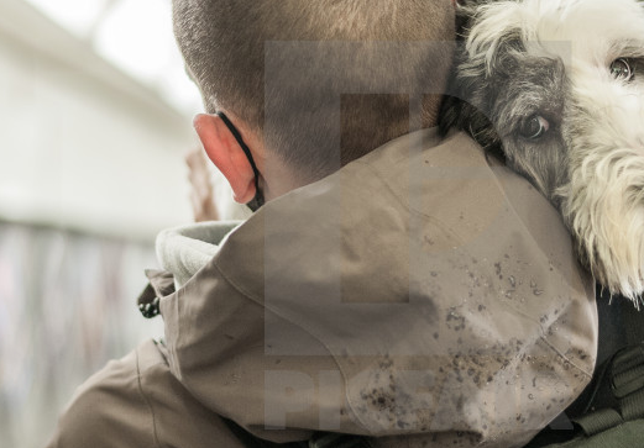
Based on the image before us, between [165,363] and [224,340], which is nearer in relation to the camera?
[224,340]

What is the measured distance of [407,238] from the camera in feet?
3.75

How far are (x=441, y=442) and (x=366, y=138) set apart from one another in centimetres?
44

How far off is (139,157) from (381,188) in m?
10.2

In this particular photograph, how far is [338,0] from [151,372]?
66 centimetres

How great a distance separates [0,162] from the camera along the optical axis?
716 cm

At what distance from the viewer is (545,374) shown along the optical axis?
3.96 feet

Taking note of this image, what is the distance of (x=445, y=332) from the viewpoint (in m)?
1.14

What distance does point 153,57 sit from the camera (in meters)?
8.91

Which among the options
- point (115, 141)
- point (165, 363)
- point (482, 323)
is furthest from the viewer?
point (115, 141)

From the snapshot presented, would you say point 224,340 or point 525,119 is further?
point 525,119

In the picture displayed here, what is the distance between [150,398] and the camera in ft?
4.82

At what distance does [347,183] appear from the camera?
1.17 m

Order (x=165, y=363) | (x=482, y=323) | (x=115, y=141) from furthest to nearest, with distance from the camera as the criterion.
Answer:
(x=115, y=141) → (x=165, y=363) → (x=482, y=323)

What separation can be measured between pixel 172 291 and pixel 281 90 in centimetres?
39

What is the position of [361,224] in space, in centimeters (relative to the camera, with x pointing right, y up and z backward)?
(5, 0, -115)

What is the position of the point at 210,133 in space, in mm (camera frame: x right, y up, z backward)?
(-161, 133, -1360)

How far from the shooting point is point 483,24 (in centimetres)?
162

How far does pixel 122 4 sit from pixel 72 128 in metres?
1.65

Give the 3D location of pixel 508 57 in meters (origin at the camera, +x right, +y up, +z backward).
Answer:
(0.34, 0.30, -1.61)

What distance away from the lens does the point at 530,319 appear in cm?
116

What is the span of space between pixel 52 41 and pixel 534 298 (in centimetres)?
675

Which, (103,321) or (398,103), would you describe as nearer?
(398,103)
